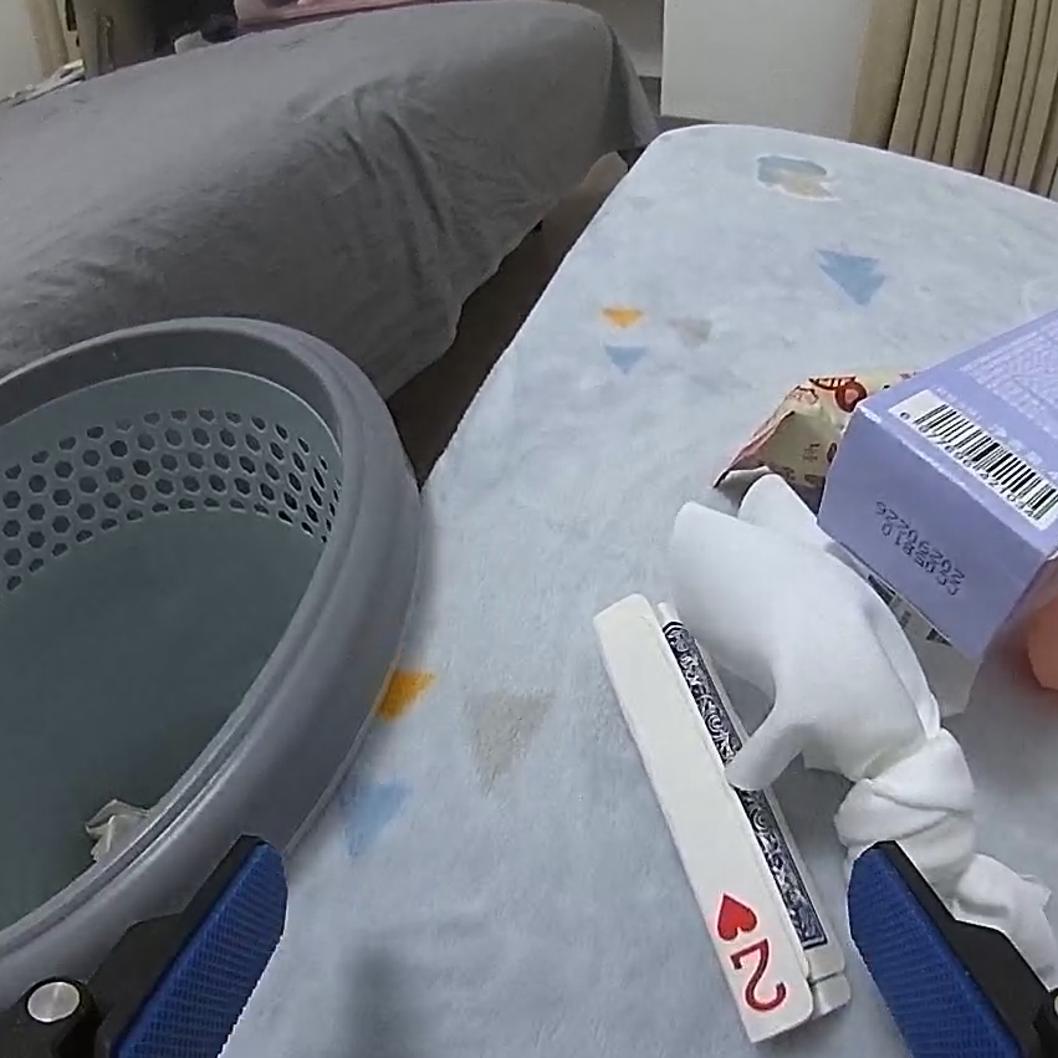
(1) Which way, left or right, should the purple box at 1017,454 be dragged across the image to reach the white knotted cloth at 831,653?
Solution: left
(2) Is the snack wrapper positioned nearer to the camera than the grey cover at 134,218, or farther away from it? Answer with closer or farther.
Solution: closer
(3) is the snack wrapper down or up from the grey cover at 134,218 in the photo? one word answer
Solution: down
(4) Which direction, right or left, gets the purple box at 1017,454 over to the grey perforated basket at 371,504?
Solution: left
(5) Which direction, right or left, gets the playing card pack over to the purple box at 1017,454?
Solution: right
(6) hey, in this photo is the playing card pack on the left or right side of the grey cover at 134,218?
Solution: right
(7) compared to the grey cover at 134,218, is the white knotted cloth at 831,653 closer to or farther from the camera?
Solution: closer
(8) Is the grey cover at 134,218 farther from or closer to the camera than the purple box at 1017,454? State which.
Solution: farther
